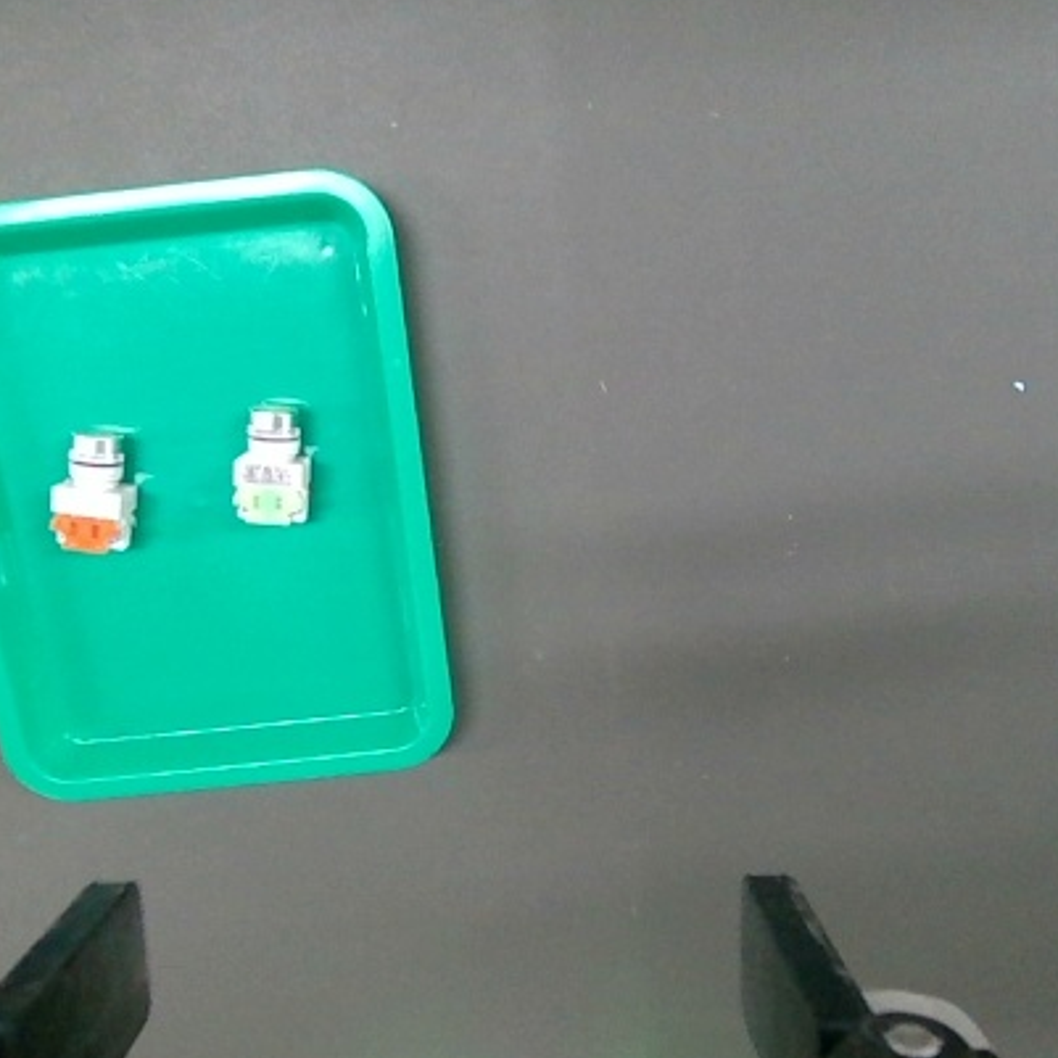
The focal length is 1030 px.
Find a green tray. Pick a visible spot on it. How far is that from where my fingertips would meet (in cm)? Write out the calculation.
Where the fingertips would meet: pixel (447, 946), depth: about 16.4 cm
Green tray: pixel (225, 653), depth: about 60.5 cm
Ahead = object depth - fingertip depth = 60.5 - 16.4 = 44.1 cm
Right of the fingertips: about -15.9 cm
Down from the fingertips: about -0.7 cm
Distance = sqrt(ahead^2 + right^2 + down^2) = sqrt(44.1^2 + (-15.9)^2 + (-0.7)^2) = 46.9 cm
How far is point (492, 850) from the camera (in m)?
0.643
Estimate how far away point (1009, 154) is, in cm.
53.8
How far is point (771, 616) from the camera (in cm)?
60.5
